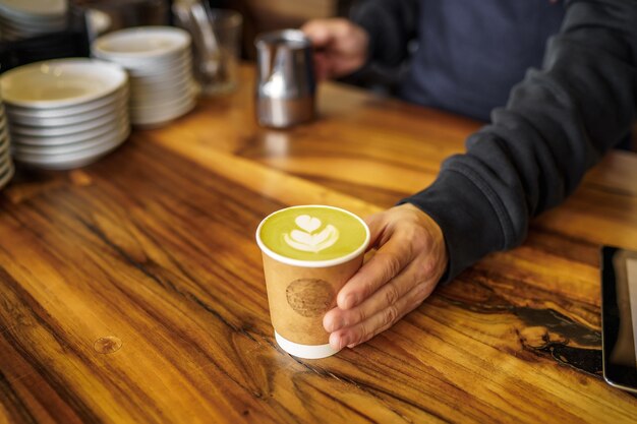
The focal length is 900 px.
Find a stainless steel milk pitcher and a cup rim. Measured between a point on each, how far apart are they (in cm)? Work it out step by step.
Stainless steel milk pitcher: pixel (284, 78), depth ~ 104.6 cm
Cup rim: pixel (313, 261), depth ~ 62.7 cm
Offset across the image ~ 19.3 cm
Depth offset = 104.6 - 62.7 = 41.9 cm
Distance = sqrt(offset across the image**2 + depth offset**2) = sqrt(19.3**2 + 41.9**2) = 46.1 cm
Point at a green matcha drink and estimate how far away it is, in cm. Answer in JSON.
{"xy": [307, 270], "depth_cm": 63.0}
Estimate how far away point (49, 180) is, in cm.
93.8
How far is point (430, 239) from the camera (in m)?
0.741
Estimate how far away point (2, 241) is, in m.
0.819
